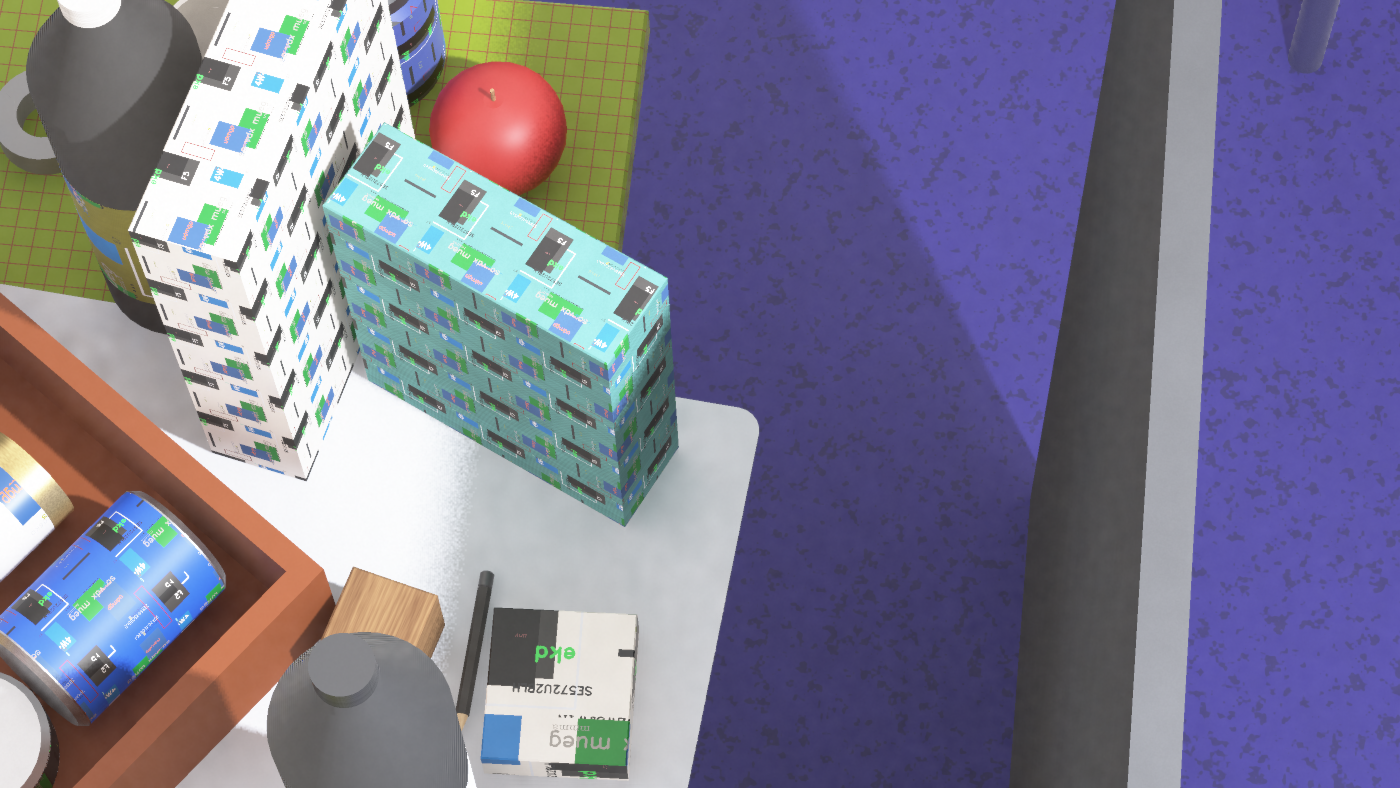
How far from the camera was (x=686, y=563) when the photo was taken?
1919mm

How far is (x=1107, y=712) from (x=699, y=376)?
49.70 inches

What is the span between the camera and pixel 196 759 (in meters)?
1.872

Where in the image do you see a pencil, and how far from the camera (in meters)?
[474, 646], 1.894 meters

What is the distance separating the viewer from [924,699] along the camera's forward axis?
8.666 ft

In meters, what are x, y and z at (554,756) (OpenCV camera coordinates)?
(-0.076, 0.190, 1.848)

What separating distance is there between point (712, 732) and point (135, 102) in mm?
1006

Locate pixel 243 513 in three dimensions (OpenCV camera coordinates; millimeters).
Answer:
(-240, 63, 1855)

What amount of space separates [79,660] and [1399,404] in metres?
1.254

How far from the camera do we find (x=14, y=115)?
201.9 centimetres

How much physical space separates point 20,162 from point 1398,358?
3.894ft

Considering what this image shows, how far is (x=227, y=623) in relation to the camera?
1.907 metres

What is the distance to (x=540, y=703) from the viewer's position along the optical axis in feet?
6.102

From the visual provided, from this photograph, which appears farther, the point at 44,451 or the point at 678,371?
the point at 678,371

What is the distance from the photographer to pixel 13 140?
201.3 centimetres

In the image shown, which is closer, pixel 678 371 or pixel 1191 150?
pixel 1191 150

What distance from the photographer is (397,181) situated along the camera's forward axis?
5.817ft

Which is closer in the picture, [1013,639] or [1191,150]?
[1191,150]
